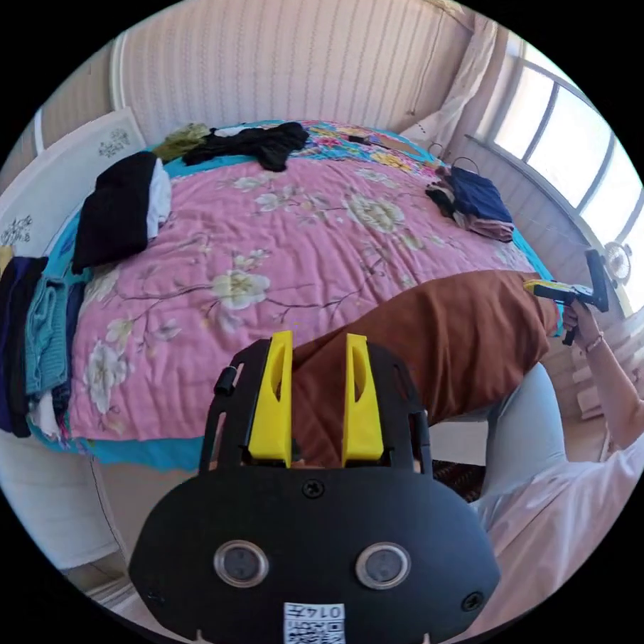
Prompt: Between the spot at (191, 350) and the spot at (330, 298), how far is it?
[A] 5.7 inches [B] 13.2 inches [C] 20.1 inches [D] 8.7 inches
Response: [D]

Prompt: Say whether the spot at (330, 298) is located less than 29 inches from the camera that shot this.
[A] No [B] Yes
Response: [B]

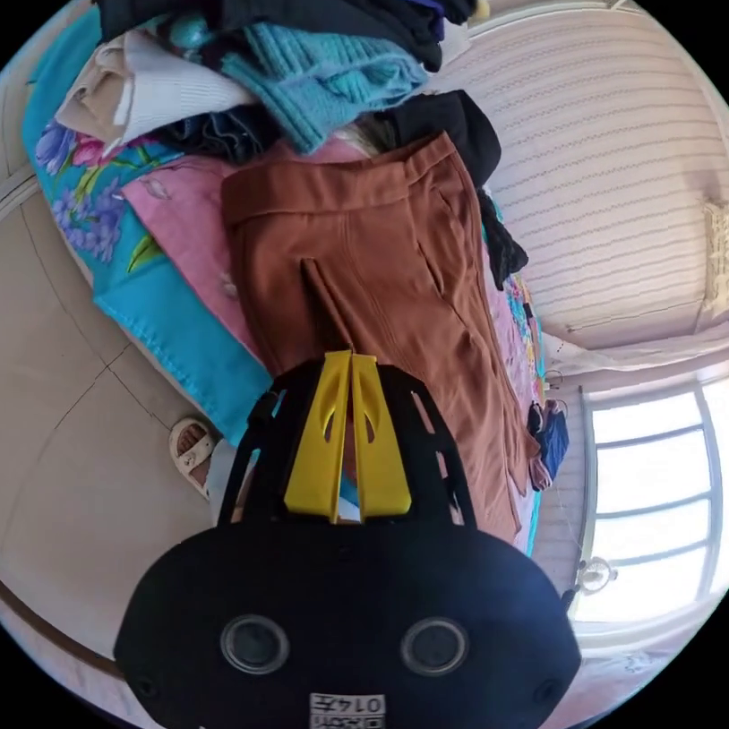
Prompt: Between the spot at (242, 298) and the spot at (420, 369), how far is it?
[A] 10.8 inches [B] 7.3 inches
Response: [B]

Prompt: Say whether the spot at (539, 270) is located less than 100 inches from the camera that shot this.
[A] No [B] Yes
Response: [B]

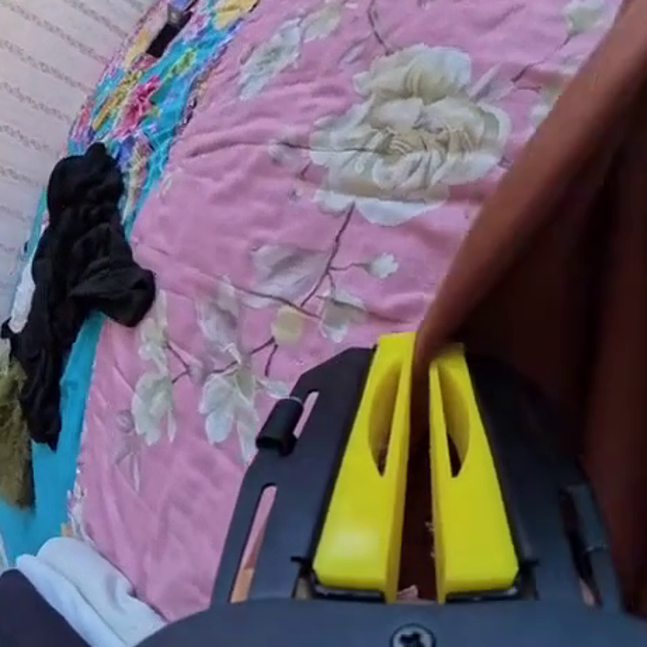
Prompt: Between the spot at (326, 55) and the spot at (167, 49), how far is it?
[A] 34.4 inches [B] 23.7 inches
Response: [B]

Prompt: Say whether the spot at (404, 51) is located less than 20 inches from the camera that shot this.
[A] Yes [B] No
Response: [A]

